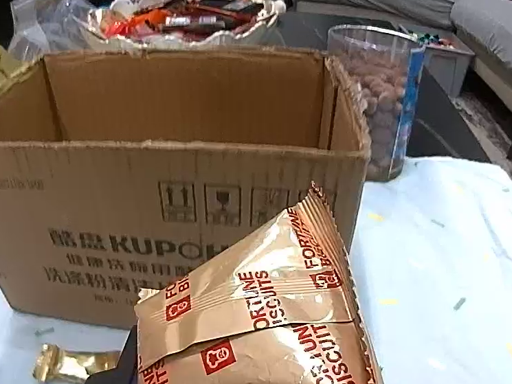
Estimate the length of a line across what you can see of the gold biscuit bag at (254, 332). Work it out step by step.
Actual span ≈ 4.9 cm
Edges: (138, 370), (356, 300)
Span in the image = √((356 - 138)² + (370 - 300)²) = 229 px
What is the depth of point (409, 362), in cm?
25.6
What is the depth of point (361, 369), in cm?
7.3
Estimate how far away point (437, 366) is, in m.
0.250
